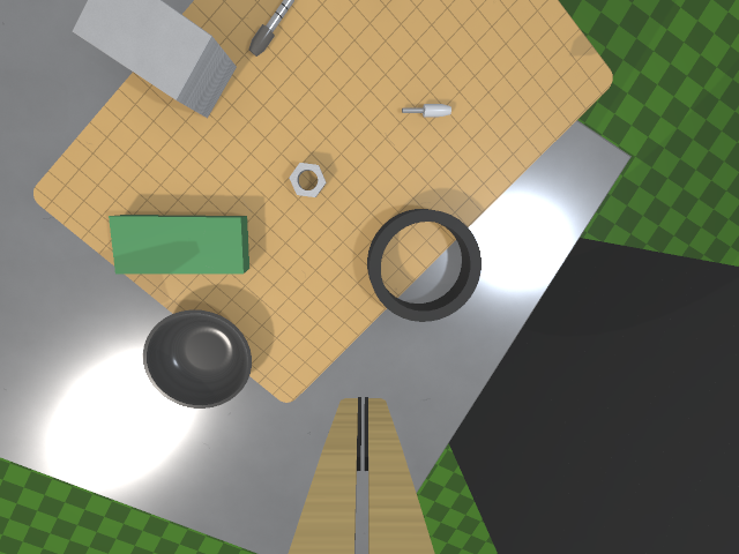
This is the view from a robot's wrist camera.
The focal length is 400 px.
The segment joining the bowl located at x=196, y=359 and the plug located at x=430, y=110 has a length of 29.2 cm.
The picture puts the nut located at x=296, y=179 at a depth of 31.8 cm.
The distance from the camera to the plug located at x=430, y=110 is 31.9 cm.
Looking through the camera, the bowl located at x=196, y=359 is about 35.2 cm away.
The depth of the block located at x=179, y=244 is 31.2 cm.
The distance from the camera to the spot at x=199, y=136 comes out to 31.8 cm.
